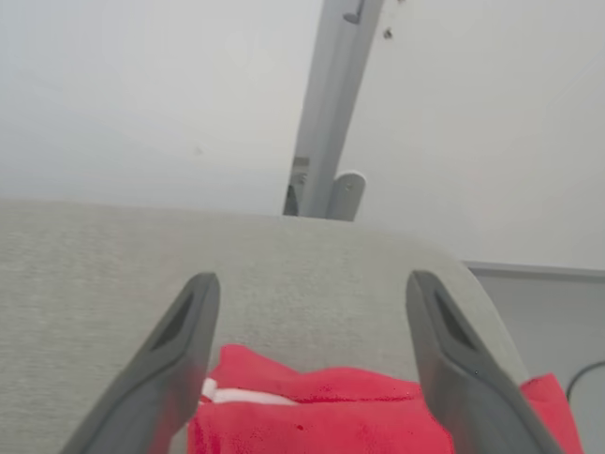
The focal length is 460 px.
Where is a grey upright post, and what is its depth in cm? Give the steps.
Pixel: (348, 37)
Opposite edges: (316, 31), (372, 45)
Size in pixels = sqrt((372 - 316)^2 + (45 - 31)^2) = 58 px
Physical size: about 6.7 cm
Depth = focal length * physical size / size in pixels = 460 * 6.7 / 58 = 53.1 cm
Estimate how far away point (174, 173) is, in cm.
55.2
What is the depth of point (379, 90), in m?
0.574
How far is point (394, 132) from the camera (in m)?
0.622
